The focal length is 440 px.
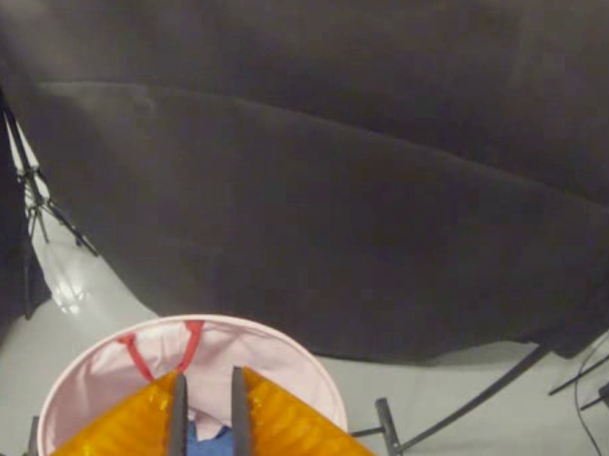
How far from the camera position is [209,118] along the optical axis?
579 millimetres

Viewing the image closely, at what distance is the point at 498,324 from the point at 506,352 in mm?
318

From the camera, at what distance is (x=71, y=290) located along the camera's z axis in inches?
37.09

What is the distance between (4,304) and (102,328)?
9.72 inches

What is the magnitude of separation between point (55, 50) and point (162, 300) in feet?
2.118

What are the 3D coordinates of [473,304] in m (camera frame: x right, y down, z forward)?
(0.307, 0.154, 0.712)

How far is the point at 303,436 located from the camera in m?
0.101

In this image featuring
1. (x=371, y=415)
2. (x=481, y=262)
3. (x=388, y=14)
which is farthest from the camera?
(x=371, y=415)

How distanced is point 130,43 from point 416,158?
17.42 inches

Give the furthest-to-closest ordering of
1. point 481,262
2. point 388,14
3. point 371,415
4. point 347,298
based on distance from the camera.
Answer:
point 371,415 > point 347,298 > point 481,262 > point 388,14

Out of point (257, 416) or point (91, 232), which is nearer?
point (257, 416)

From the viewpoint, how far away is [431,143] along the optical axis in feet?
1.745

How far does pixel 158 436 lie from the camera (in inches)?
3.73

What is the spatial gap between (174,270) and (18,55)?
0.554m

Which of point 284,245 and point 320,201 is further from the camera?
point 284,245

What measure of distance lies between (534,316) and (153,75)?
814mm

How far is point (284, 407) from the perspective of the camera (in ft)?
0.383

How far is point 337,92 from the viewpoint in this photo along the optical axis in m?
0.518

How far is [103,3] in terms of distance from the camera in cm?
48.7

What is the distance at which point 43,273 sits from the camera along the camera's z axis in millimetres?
883

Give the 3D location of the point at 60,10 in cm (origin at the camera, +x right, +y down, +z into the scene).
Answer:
(-35.3, -38.2, 49.1)

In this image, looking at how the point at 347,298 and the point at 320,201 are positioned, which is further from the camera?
the point at 347,298

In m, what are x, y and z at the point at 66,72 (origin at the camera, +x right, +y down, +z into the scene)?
(-0.365, -0.280, 0.553)
